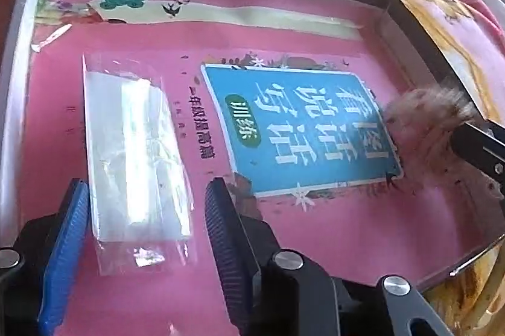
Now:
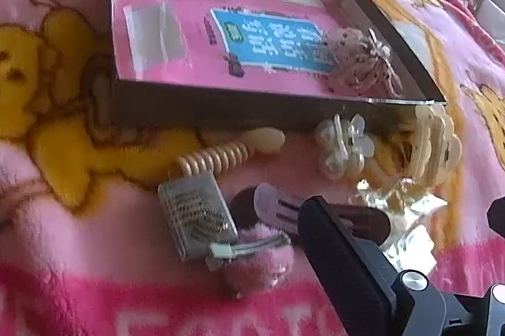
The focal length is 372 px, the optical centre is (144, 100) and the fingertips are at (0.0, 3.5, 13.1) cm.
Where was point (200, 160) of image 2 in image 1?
out of view
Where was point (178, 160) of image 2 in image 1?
out of view
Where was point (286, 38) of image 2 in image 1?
[324, 118]
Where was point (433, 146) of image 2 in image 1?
out of view
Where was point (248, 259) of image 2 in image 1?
out of view
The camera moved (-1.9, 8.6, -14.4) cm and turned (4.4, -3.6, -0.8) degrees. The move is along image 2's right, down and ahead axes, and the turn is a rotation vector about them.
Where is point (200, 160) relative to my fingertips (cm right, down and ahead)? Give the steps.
Match in image 1: out of view, so can't triangulate
Depth ≈ 21.6 cm
Right of the camera = (x − centre x) × depth ÷ focal length = (200 − 144) × 21.6 ÷ 372 = 3.3 cm
Down from the camera = (y − centre y) × depth ÷ focal length = (160 − 100) × 21.6 ÷ 372 = 3.5 cm
Offset = (right, down, depth) − fingertips = (3.3, 3.5, 21.6) − (0.0, 3.5, 13.1) = (3.3, 0.0, 8.5) cm
Is that point where the fingertips would close? no
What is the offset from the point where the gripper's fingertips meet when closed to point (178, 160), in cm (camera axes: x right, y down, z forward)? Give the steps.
Match in image 1: out of view, so can't triangulate
Depth ≈ 21.4 cm
Right of the camera = (x − centre x) × depth ÷ focal length = (178 − 144) × 21.4 ÷ 372 = 2.0 cm
Down from the camera = (y − centre y) × depth ÷ focal length = (160 − 100) × 21.4 ÷ 372 = 3.5 cm
Offset = (right, down, depth) − fingertips = (2.0, 3.5, 21.4) − (0.0, 3.5, 13.1) = (2.0, 0.0, 8.3) cm
Is that point where the fingertips would close? no
